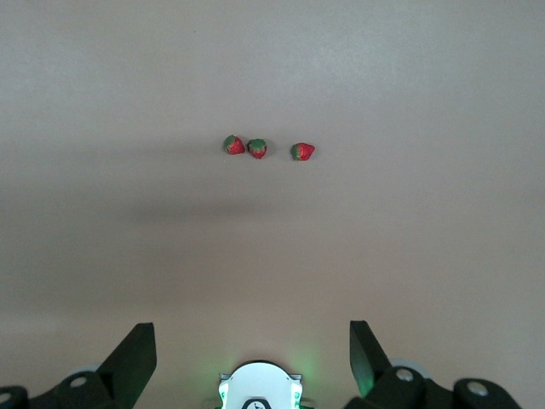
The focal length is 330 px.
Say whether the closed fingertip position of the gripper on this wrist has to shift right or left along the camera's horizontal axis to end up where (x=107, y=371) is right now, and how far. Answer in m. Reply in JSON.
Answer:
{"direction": "left", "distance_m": 0.047}

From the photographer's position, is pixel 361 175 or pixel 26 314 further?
pixel 26 314

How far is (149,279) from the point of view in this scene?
681 millimetres

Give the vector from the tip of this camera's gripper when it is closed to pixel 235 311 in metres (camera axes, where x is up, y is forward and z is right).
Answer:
(-0.165, 0.537, -0.073)

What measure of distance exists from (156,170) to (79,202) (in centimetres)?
16.9

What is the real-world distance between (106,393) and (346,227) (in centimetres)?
56.7

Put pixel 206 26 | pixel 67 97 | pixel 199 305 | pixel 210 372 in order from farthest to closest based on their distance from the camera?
1. pixel 210 372
2. pixel 199 305
3. pixel 67 97
4. pixel 206 26

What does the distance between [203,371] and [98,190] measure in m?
0.469

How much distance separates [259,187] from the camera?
24.14 inches

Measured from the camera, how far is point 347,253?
65.1 cm

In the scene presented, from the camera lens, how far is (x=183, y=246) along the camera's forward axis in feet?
2.150

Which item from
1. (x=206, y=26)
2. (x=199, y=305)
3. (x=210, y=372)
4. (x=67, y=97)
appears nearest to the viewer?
(x=206, y=26)

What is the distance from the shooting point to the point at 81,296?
69.8cm

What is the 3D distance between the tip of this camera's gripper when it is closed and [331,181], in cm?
46.7

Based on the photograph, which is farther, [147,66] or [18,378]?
[18,378]

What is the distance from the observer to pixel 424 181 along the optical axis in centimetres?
59.8

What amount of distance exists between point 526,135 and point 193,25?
59.1 cm

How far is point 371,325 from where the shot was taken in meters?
0.705

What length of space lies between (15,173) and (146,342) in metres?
0.653

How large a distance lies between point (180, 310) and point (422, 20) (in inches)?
27.60

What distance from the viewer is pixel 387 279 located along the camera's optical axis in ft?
2.187

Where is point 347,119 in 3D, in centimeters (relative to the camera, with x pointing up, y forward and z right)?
(14.8, 56.8, 12.5)

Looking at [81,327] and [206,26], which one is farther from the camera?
[81,327]

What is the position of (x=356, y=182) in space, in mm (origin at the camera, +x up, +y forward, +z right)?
(42, 604, 150)

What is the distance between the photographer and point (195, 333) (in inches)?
28.49

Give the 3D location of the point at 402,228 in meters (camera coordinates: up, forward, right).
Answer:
(-0.044, 0.630, 0.245)

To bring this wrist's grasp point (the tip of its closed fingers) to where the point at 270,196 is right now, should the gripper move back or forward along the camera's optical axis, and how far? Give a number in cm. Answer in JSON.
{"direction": "forward", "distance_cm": 45.4}
